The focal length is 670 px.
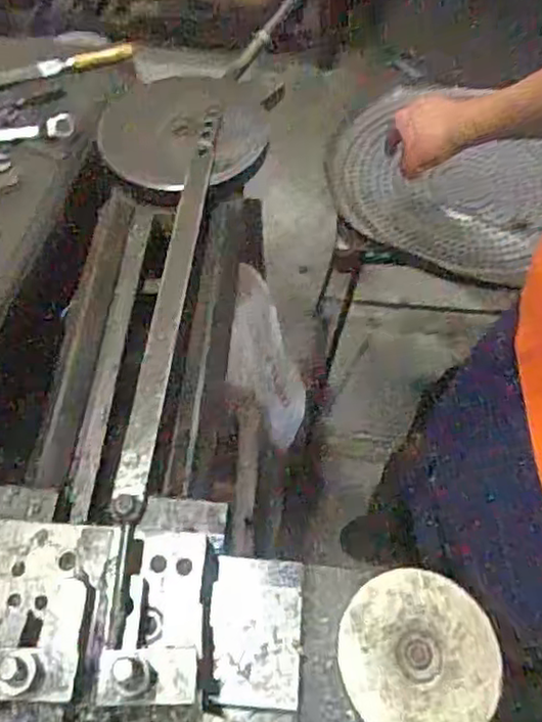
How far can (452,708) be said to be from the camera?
44.0 centimetres

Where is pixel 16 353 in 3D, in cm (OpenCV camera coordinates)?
(-24.3, -0.9, 64.0)

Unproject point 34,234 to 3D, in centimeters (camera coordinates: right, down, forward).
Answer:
(-25.4, -13.5, 70.1)

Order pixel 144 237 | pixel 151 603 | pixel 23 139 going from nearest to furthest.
pixel 151 603
pixel 144 237
pixel 23 139

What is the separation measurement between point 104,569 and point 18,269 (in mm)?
360

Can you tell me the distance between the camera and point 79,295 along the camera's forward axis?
67.4 centimetres

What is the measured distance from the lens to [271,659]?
0.46 m

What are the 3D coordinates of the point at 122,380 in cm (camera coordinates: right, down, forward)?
(-14.2, 1.7, 64.5)

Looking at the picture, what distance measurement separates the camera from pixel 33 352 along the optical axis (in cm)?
64.6

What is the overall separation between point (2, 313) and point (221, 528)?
31.4 centimetres

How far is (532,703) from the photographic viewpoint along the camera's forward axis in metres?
0.46

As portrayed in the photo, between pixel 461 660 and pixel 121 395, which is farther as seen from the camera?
pixel 121 395

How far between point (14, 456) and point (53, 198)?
0.29 metres

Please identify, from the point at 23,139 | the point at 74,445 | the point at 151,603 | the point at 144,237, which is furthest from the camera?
the point at 23,139

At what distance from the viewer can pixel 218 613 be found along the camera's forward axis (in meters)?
0.47

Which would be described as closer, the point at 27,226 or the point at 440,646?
the point at 440,646

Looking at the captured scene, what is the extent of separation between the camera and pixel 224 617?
47.1cm

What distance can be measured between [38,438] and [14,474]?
3.7 centimetres

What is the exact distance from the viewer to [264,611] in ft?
1.54

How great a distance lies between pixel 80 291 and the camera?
0.68 meters

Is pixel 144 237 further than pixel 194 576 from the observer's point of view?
Yes

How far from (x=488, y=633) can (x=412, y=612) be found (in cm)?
4.8

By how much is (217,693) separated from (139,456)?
16.9 cm
